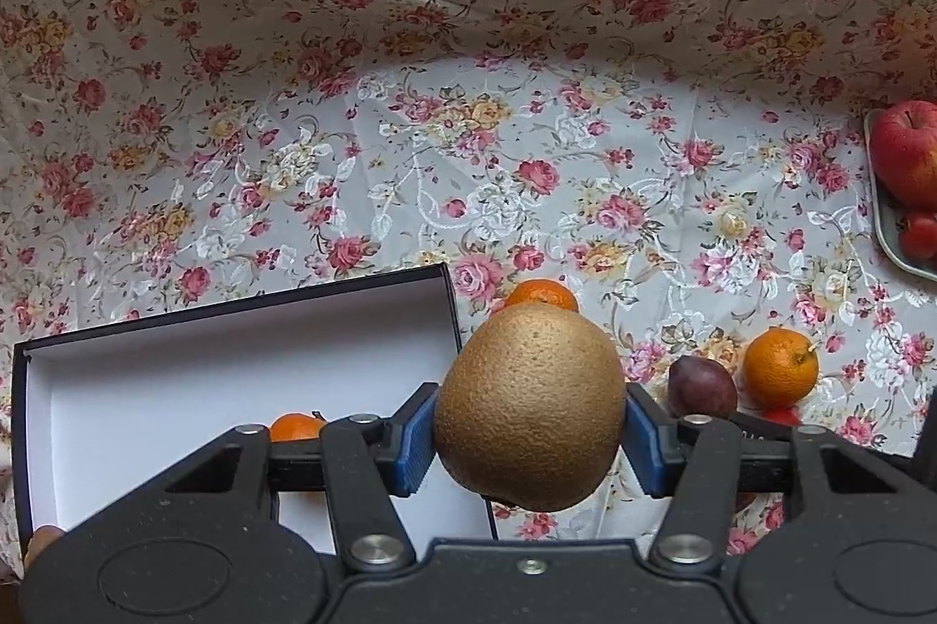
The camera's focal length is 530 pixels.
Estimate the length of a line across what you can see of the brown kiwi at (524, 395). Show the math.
True size ≈ 4.5 cm
Edge pixels: (459, 353), (616, 454)
Size in the image = √((616 - 459)² + (454 - 353)²) = 187 px
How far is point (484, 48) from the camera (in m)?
0.373
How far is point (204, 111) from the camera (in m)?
0.337
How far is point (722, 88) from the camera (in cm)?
36.0
